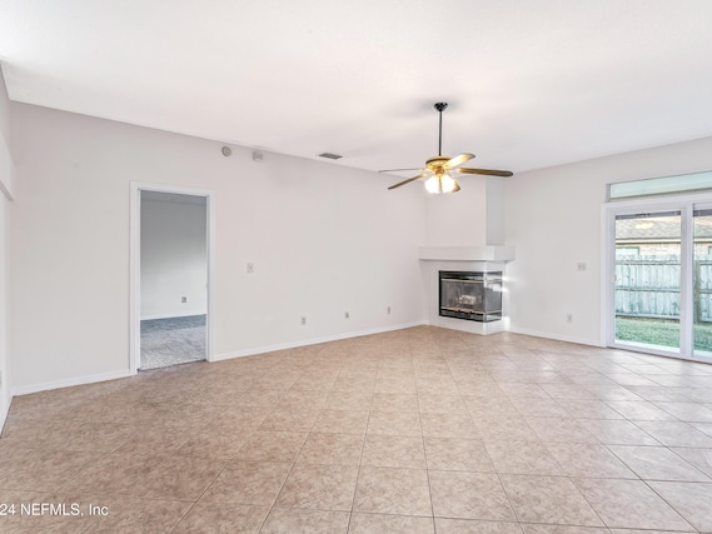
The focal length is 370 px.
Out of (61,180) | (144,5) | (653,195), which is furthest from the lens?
(653,195)

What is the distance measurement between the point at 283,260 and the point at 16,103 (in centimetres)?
301

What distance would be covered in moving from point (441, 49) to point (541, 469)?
2752 millimetres

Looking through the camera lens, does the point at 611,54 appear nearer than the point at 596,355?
Yes

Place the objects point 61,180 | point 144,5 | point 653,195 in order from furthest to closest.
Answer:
1. point 653,195
2. point 61,180
3. point 144,5

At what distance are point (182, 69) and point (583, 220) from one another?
530cm

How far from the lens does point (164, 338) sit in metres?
5.93

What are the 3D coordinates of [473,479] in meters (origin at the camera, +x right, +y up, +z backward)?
(0.68, -1.22, -2.11)

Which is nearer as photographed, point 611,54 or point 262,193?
point 611,54

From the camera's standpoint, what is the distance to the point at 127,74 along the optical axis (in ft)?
9.75

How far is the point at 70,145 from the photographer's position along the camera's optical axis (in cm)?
375

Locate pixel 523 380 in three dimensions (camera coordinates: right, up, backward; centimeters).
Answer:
(173, -117, -377)

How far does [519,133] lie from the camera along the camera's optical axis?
412 cm

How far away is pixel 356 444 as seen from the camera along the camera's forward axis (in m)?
2.55

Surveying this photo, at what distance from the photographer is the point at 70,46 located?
2599mm

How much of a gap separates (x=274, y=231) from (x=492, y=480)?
390 centimetres

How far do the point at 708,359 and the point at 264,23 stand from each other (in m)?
5.83

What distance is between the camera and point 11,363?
348 centimetres

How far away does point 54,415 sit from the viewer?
10.0 ft

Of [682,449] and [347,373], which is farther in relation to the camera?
[347,373]

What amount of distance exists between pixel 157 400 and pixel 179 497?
1598 mm

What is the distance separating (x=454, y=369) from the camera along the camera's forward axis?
417 cm

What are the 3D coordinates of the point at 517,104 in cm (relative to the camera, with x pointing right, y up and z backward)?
(148, 149, -334)
